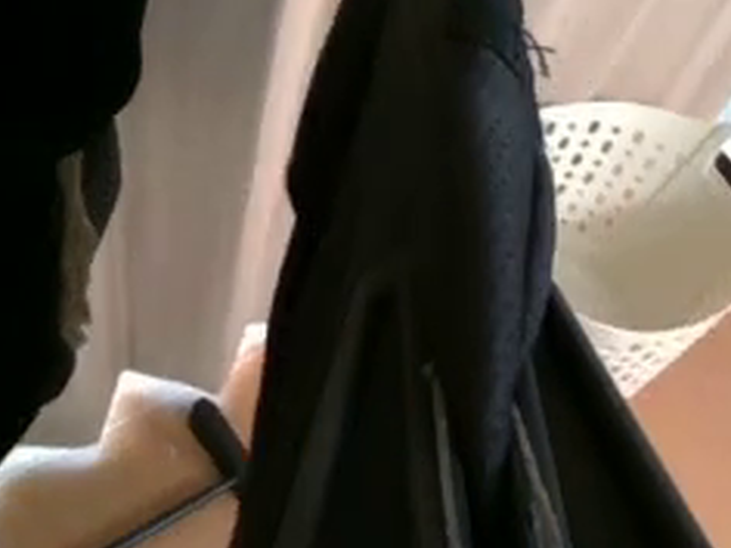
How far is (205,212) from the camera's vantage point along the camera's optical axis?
1020 mm

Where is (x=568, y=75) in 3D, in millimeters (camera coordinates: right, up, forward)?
(258, 251, 1294)

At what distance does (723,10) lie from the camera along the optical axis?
136.5cm

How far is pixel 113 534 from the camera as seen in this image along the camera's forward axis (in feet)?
4.161

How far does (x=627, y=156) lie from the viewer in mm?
1479

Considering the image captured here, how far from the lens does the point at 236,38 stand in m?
0.810

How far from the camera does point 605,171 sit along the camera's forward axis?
1.500 meters

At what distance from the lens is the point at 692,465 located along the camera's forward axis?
1512mm

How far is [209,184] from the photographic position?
3.212ft

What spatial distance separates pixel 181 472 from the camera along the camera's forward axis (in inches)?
52.66
